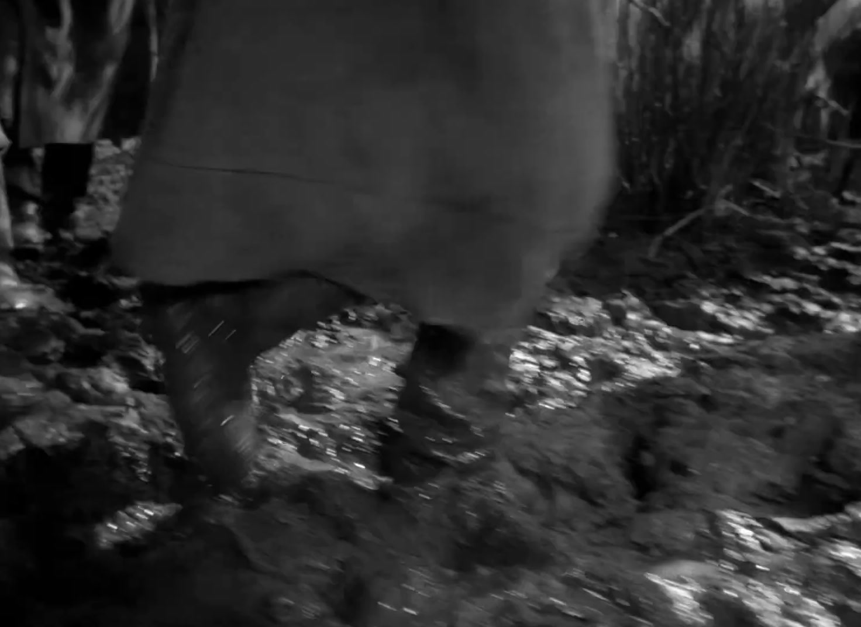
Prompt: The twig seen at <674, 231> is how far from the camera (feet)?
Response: 9.2

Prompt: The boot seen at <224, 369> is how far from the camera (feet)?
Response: 5.3

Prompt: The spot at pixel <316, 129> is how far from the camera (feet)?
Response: 4.9

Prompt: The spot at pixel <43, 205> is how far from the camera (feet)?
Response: 9.1

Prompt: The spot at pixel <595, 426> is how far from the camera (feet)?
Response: 6.2

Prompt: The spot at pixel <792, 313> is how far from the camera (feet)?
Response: 7.9

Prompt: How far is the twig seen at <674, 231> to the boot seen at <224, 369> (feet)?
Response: 4.7

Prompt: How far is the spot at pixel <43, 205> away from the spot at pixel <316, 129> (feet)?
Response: 4.8

